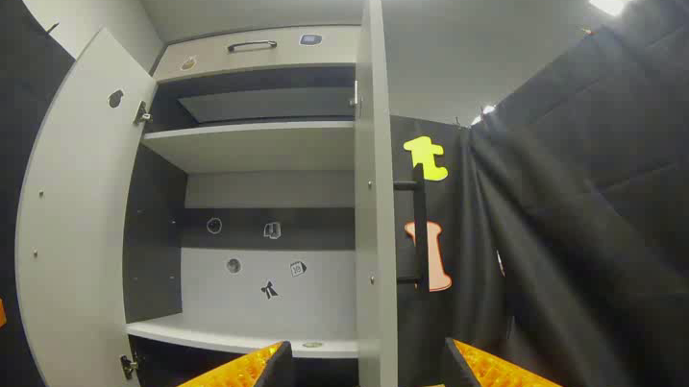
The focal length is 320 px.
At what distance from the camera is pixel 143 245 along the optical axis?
56.7 cm

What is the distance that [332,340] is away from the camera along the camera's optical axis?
1.667 ft

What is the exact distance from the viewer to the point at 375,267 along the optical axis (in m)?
0.234

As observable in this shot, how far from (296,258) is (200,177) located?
1.236 ft

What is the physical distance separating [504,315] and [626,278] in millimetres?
633

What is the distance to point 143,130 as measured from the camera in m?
0.556

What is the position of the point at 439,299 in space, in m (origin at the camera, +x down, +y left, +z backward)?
(0.469, -0.371, -1.105)

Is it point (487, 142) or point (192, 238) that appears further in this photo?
point (487, 142)

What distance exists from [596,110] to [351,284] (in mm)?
942

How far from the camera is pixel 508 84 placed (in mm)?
1472

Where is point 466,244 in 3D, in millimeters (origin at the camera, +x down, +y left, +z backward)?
(233, -499, -1177)

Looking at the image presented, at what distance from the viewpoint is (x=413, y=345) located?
1029mm

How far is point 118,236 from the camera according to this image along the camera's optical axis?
18.75 inches

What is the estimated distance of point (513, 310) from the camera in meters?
1.002

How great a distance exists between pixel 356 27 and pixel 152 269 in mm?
803

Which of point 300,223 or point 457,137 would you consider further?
point 457,137

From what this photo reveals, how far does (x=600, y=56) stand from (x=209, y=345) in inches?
52.79

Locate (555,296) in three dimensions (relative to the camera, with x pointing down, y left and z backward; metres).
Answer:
(0.365, -0.675, -0.767)

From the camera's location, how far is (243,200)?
0.790 meters

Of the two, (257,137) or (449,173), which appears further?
(449,173)

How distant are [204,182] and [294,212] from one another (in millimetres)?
279
